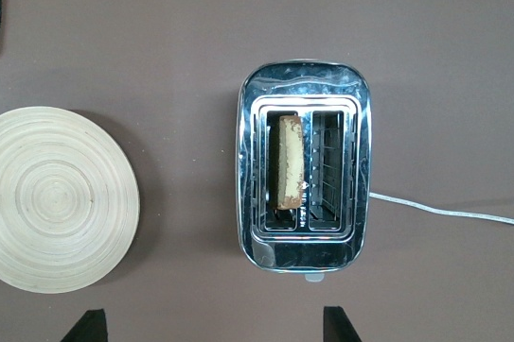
If the toast were moved across to the opposite side of the gripper, which way would it go in the image, left or right?

Left.

When laying out callouts, which side of the toaster, left or right, is farther from the gripper?

Right.

Cropping in from just one edge, from which edge, top or bottom, would the toaster survive longer than the toast?

Top.

